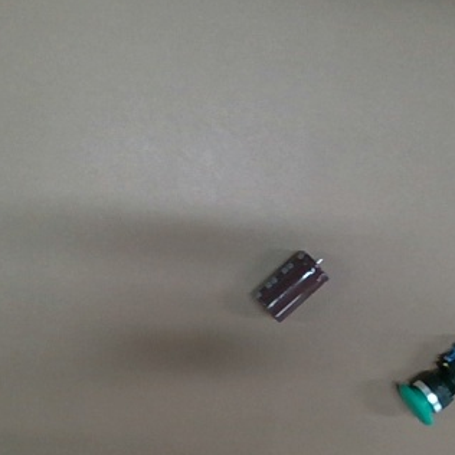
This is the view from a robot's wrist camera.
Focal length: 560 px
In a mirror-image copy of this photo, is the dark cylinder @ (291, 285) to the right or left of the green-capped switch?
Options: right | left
right
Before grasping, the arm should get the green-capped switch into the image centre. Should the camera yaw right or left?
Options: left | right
right
